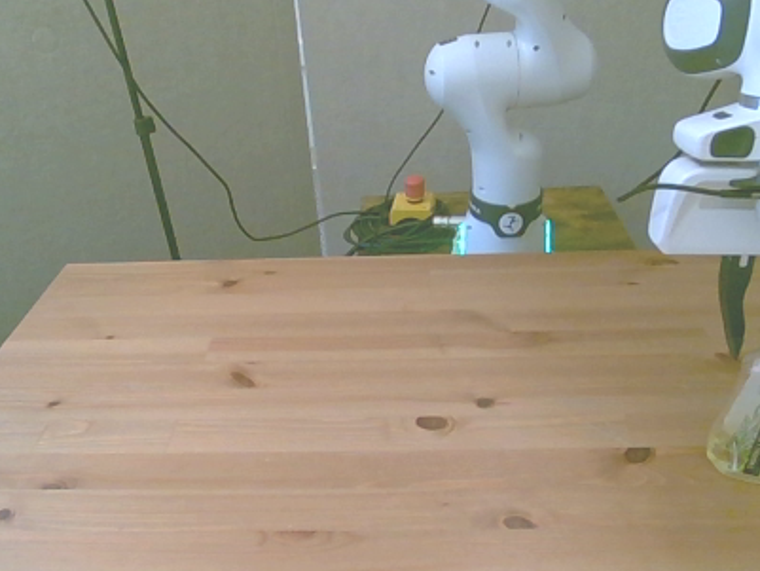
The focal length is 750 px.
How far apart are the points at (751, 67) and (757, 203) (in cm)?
10.3
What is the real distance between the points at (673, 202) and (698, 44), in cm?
12.6
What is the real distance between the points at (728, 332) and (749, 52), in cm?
22.6
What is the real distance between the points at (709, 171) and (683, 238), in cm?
5.7
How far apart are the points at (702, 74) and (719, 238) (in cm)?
14.1
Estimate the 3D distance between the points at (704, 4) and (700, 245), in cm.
18.6
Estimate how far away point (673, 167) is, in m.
0.592
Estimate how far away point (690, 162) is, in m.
0.577
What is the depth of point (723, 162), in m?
0.570
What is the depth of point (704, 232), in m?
0.600
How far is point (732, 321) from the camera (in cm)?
63.4
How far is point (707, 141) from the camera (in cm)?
56.0
